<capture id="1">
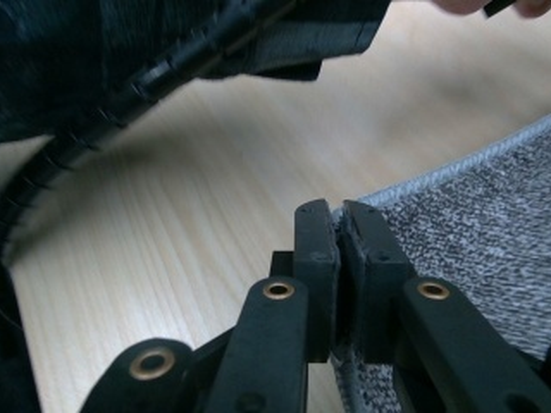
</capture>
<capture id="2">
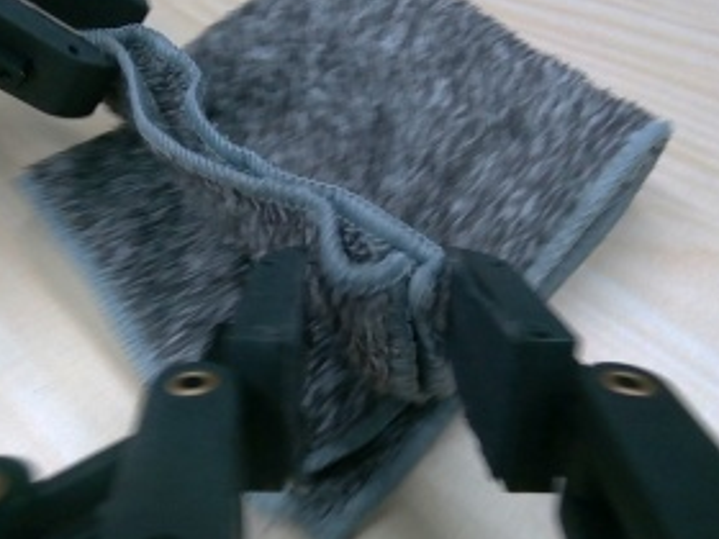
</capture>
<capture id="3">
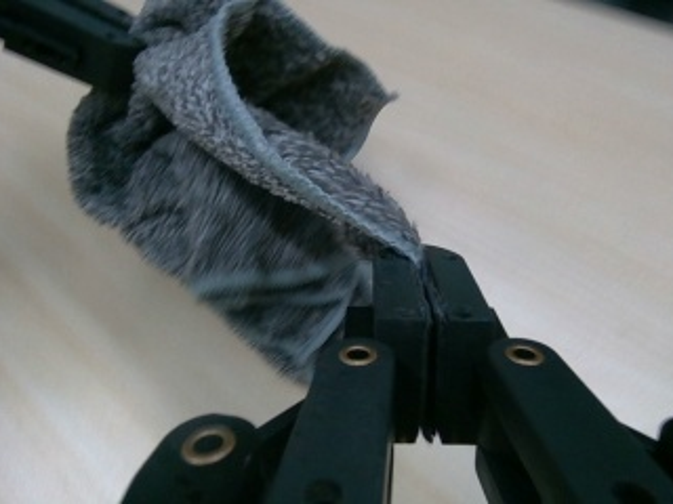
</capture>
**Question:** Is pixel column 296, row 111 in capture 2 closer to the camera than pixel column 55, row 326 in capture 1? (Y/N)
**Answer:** N.

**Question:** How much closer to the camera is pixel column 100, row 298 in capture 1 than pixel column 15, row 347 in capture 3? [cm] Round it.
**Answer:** 7 cm.

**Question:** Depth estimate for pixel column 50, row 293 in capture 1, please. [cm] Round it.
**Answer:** Approximately 16 cm.

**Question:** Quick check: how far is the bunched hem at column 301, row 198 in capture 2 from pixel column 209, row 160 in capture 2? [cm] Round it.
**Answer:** Approximately 4 cm.

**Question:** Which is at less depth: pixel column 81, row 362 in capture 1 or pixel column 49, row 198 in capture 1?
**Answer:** Pixel column 81, row 362 in capture 1.

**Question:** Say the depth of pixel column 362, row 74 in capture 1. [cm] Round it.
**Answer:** Approximately 22 cm.

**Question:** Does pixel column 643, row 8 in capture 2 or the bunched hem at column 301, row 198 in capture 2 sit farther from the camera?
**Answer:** Pixel column 643, row 8 in capture 2.

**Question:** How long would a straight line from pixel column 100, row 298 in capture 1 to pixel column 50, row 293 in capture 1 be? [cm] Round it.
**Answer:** Approximately 2 cm.

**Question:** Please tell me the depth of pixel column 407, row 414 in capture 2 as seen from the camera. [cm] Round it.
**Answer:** Approximately 11 cm.

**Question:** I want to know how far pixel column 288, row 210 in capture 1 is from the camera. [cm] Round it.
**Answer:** Approximately 17 cm.

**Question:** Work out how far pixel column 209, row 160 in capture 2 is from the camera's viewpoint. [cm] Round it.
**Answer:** Approximately 14 cm.

